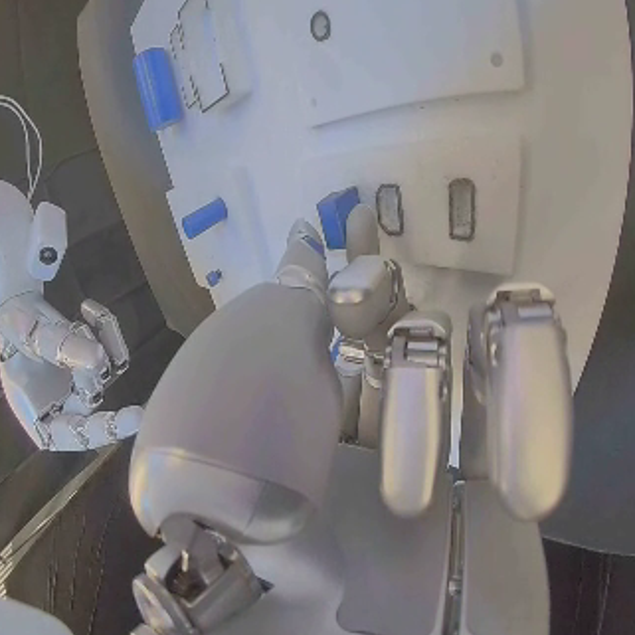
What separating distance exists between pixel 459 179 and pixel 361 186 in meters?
0.054

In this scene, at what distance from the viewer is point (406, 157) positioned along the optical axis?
11.7 cm

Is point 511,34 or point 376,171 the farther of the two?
point 376,171

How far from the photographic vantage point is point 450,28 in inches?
2.94

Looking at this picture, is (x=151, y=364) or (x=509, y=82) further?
(x=151, y=364)

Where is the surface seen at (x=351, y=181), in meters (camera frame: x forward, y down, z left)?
(0.141, -0.061, -0.019)

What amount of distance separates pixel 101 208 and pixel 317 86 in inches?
41.70

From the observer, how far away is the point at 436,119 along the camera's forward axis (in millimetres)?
102

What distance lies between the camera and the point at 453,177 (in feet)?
0.349

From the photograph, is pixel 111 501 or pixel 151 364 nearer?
pixel 111 501

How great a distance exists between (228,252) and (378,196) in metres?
0.163

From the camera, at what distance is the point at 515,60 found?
0.219 ft

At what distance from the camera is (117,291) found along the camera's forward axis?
91.5cm

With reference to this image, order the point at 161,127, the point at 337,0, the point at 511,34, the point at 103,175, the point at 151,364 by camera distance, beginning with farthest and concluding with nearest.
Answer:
the point at 151,364 → the point at 103,175 → the point at 161,127 → the point at 337,0 → the point at 511,34

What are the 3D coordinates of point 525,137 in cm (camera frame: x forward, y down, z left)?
(8.2, -5.8, -8.8)

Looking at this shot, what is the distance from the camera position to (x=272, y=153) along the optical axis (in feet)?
0.558

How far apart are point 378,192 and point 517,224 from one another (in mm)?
70

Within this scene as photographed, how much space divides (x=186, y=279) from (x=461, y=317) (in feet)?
1.296

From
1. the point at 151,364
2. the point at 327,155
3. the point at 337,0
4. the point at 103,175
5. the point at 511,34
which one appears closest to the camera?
the point at 511,34

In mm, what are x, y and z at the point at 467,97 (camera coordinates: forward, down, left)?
(89, -74, -66)

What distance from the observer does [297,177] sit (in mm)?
167

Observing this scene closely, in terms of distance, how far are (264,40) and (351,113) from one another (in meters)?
0.075

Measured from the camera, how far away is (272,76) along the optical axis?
13.9 cm
